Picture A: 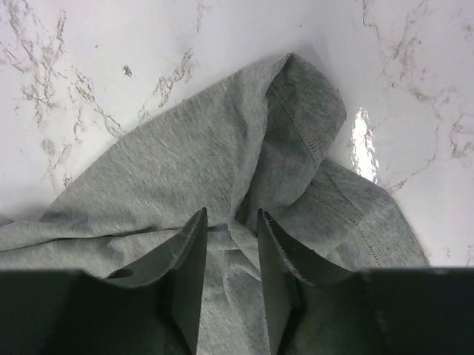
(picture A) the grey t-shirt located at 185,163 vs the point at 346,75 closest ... The point at 346,75.
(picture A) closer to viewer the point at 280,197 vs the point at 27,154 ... The point at 280,197.
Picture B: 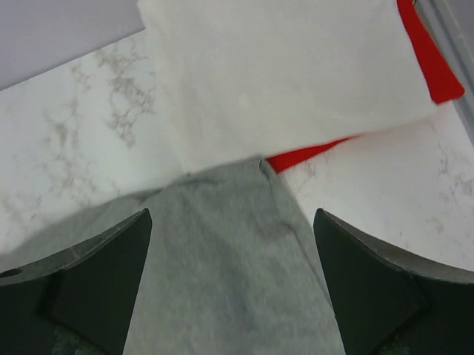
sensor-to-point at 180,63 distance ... 0.305 metres.
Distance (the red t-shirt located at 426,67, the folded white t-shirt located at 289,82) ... 0.153 metres.
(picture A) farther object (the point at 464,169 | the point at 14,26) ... The point at 14,26.
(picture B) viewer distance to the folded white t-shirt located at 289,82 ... 0.290 metres.
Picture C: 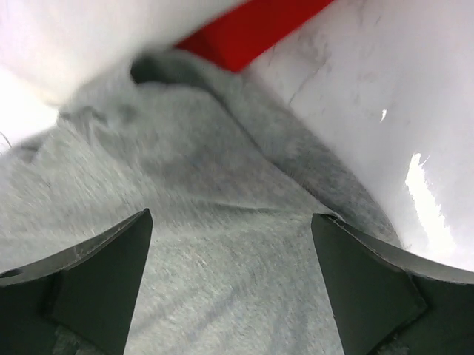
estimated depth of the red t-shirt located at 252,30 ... 0.115 metres.
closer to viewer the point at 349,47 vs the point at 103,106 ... The point at 349,47.
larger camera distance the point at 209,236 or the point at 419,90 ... The point at 209,236.
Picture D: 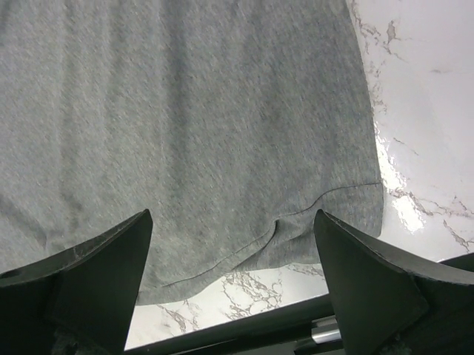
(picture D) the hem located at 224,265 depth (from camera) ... 0.281 metres.
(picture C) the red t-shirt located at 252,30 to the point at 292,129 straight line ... 0.047 metres.
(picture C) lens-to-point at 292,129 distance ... 0.138 metres.
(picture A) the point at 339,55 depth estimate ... 0.148 metres.
